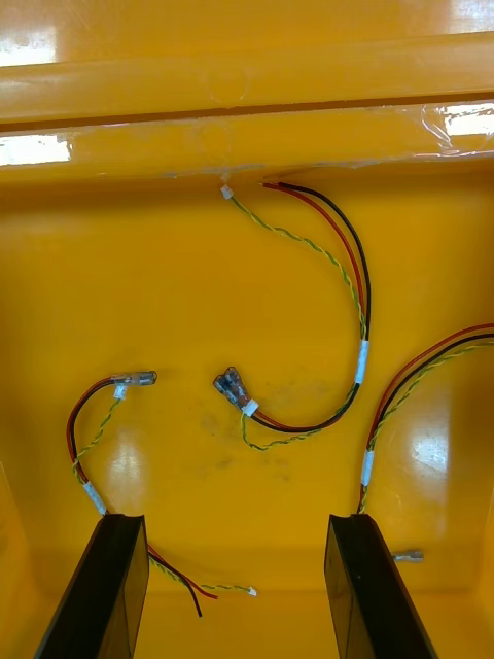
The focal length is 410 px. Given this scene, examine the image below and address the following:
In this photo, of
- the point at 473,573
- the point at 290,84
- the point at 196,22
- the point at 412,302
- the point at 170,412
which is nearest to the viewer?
the point at 290,84

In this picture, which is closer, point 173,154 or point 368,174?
point 173,154

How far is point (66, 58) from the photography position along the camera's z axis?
0.570ft

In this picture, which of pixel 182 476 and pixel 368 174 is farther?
pixel 182 476

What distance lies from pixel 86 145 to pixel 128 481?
0.19m

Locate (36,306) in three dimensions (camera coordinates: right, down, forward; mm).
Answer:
(-105, -12, 211)

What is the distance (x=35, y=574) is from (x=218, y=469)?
0.16 m

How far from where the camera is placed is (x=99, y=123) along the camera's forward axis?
12.4 cm

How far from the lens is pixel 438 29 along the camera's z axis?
0.17 metres

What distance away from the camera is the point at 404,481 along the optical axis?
9.56 inches

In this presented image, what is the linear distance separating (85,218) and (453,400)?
0.708 ft

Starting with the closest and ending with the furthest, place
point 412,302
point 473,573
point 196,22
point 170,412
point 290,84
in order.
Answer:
point 290,84 → point 196,22 → point 412,302 → point 170,412 → point 473,573

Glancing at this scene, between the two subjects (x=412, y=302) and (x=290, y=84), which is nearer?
(x=290, y=84)

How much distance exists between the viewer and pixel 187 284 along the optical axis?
205mm

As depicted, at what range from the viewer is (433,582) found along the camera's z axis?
0.889 feet

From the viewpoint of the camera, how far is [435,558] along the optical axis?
0.26 m

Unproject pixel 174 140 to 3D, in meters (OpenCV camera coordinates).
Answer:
(-0.020, -0.058, 0.125)

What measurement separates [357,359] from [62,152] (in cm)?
16.5

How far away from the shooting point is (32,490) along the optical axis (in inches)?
9.94

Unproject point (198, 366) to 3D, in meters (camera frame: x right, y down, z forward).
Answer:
(-0.022, 0.020, 0.220)

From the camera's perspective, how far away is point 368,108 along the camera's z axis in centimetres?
12.0

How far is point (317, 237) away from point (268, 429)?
0.361 feet

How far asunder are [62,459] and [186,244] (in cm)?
15.2
